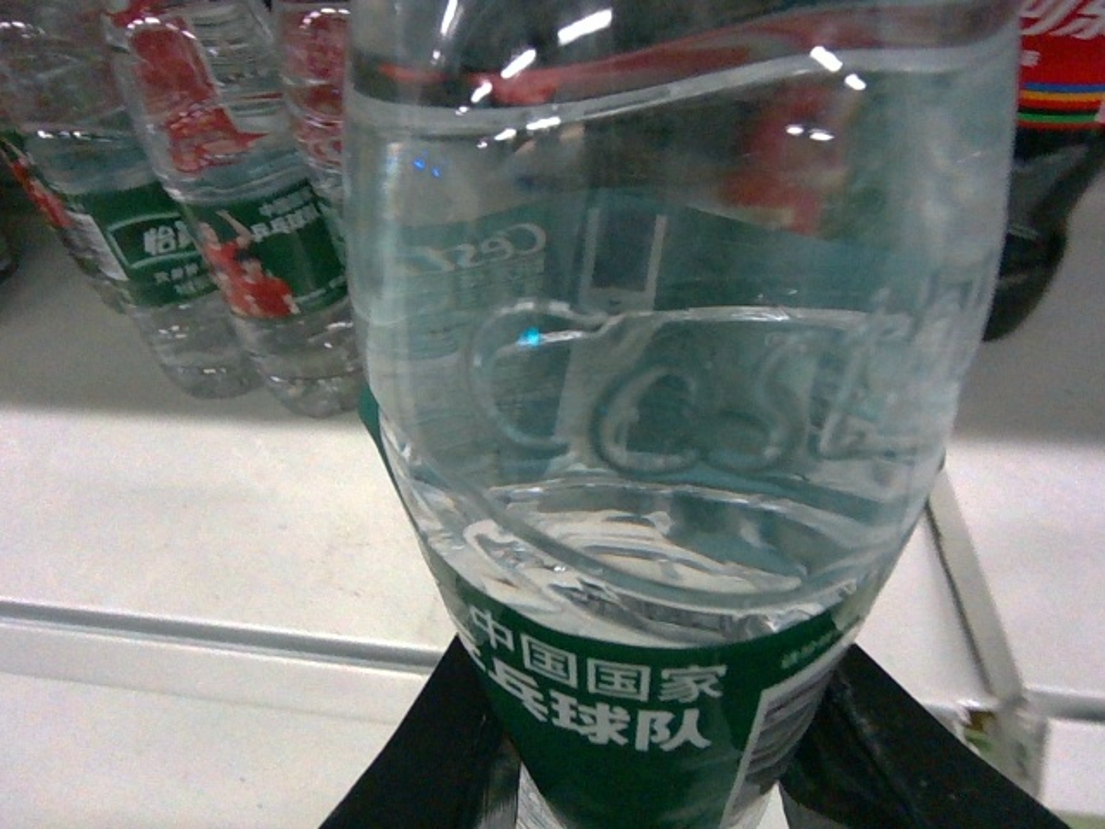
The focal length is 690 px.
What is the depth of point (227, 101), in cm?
24.1
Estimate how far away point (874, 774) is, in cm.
6.5
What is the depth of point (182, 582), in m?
0.28
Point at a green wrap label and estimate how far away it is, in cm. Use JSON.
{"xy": [266, 246], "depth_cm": 27.2}
